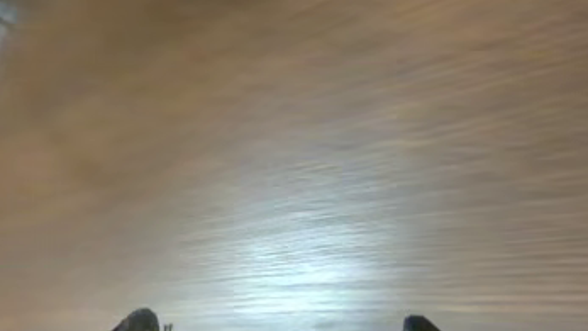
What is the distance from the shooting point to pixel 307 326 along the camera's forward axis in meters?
0.22

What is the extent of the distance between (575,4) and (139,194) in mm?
197

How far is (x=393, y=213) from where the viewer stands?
7.05 inches

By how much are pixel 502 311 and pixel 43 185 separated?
0.25 metres

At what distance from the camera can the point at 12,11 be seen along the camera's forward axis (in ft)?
0.87

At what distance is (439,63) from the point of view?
151mm

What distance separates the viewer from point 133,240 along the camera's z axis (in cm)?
27.7

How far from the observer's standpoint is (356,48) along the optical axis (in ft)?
0.54

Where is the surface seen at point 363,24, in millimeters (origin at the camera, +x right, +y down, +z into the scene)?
(20, -41, 160)

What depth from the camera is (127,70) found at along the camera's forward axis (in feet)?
0.75

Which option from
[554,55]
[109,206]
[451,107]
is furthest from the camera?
[109,206]

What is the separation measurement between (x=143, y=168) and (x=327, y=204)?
0.10 metres

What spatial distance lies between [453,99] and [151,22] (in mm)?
121

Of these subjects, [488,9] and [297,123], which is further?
[297,123]

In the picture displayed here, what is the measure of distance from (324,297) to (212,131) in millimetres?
77

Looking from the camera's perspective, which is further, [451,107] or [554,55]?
[451,107]

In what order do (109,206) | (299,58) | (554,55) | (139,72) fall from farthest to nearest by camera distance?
1. (109,206)
2. (139,72)
3. (299,58)
4. (554,55)

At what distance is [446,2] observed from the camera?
0.14m

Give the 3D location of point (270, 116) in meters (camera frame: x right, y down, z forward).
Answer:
(-0.008, -0.017, 0.194)

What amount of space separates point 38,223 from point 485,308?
267 millimetres

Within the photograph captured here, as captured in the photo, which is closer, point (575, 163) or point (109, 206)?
point (575, 163)

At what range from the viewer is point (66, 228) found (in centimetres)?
31.4

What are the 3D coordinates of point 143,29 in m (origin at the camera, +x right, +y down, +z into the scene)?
(-0.060, -0.054, 0.216)
